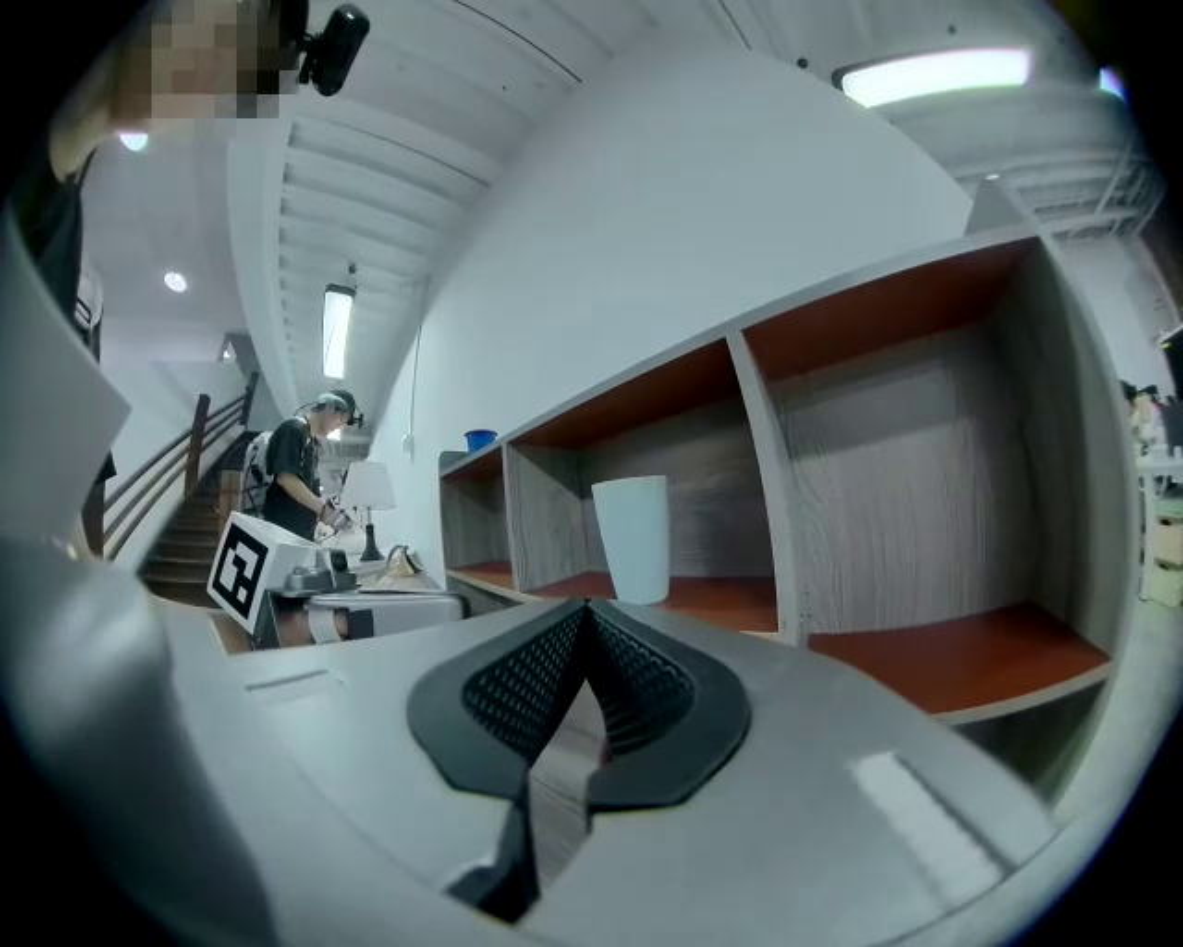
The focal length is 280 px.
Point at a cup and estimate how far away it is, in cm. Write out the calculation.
Pixel: (634, 504)
Edges: (603, 543), (670, 538)
Span in the image = sqrt((670 - 603)^2 + (543 - 538)^2) = 67 px
Actual span: about 6.5 cm
Distance from the camera = focal length * actual span / span in the image = 280 * 6.5 / 67 = 27.2 cm
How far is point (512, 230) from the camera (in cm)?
72.8
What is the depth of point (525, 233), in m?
0.664
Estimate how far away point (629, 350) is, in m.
0.407
